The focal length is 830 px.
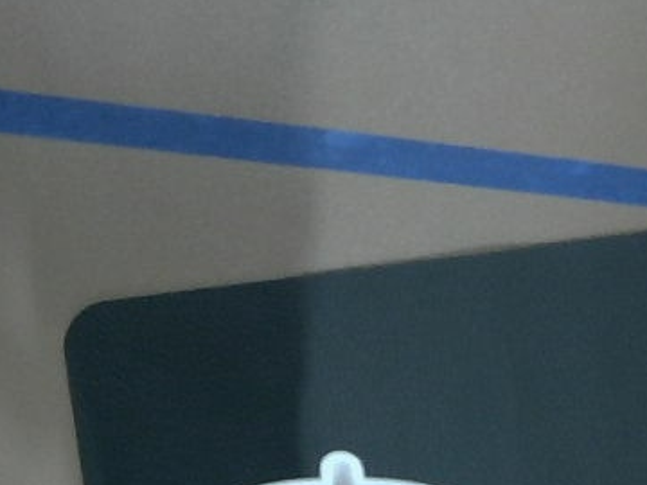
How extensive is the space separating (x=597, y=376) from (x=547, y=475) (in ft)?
0.101

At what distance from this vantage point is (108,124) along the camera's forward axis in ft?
0.649

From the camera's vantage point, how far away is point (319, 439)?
0.713 ft

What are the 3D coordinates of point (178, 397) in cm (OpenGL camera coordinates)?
(-3.7, -3.9, -20.8)

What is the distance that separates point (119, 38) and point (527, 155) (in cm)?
10.8

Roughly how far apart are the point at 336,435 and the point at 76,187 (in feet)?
0.302

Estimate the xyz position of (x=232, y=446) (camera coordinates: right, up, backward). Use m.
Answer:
(-0.023, -0.053, -0.212)

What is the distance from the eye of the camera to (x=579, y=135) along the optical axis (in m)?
0.226

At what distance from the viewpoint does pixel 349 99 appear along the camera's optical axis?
8.30 inches

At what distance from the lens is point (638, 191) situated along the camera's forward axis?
23.1 centimetres

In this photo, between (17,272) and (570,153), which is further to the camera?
(570,153)

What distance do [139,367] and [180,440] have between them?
2.2 centimetres

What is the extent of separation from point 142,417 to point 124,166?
0.063 m

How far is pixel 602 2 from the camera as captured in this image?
223 millimetres

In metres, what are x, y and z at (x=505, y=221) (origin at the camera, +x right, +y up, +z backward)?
(0.048, 0.005, -0.224)

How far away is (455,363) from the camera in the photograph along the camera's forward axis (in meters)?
0.224

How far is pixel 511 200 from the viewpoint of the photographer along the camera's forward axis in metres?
0.223

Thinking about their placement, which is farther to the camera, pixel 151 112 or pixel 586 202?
pixel 586 202

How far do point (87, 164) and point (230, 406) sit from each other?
0.231 ft

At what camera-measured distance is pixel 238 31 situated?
20.3 cm

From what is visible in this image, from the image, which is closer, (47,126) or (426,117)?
(47,126)
